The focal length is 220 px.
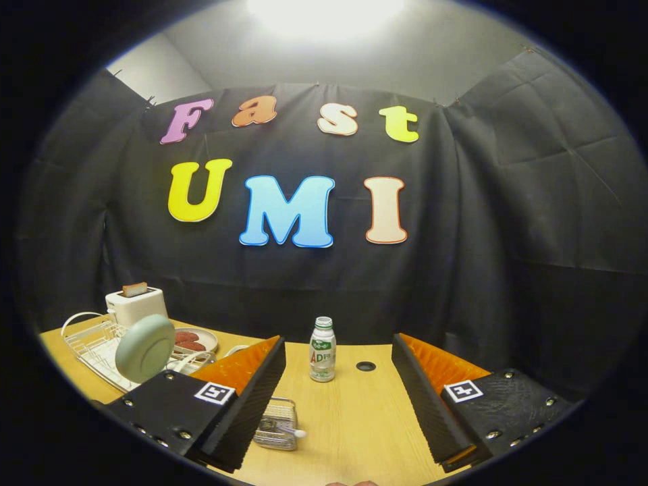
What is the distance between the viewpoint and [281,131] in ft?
2.676

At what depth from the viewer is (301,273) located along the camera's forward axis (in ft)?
2.583

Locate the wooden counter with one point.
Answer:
(356, 418)

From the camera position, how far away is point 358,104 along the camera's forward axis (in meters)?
0.846

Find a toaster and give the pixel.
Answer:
(136, 304)

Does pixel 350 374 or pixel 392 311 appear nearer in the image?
pixel 350 374

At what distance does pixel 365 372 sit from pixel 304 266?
460 millimetres

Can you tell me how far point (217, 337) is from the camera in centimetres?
62.0

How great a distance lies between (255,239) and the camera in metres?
0.785

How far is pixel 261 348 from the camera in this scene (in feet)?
0.401

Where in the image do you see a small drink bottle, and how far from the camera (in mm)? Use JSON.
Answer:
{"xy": [322, 349], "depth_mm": 427}

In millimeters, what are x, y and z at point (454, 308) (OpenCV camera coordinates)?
(510, 292, 726)

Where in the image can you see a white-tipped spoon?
(295, 433)

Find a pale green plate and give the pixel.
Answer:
(145, 348)

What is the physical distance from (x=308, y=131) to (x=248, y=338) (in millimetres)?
932

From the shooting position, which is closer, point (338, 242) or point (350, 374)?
point (350, 374)

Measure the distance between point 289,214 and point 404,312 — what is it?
0.622 meters

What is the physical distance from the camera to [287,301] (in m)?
0.779

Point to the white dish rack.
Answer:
(96,344)

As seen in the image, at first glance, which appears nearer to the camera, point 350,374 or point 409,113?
point 350,374

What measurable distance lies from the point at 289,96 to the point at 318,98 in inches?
5.54

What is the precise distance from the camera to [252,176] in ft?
2.617

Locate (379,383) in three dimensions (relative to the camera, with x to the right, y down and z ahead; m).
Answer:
(0.130, 0.396, 0.428)
